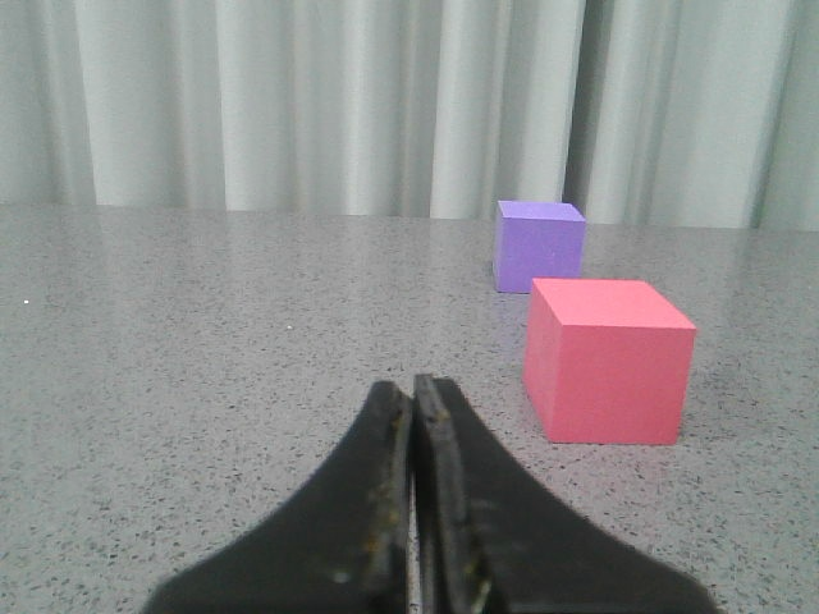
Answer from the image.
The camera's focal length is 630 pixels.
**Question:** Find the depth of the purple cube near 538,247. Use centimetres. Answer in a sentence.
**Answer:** From the viewpoint of this photo, the purple cube near 538,247 is 46.8 cm away.

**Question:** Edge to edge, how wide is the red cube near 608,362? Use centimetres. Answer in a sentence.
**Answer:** The span of the red cube near 608,362 from edge to edge is 8.2 cm.

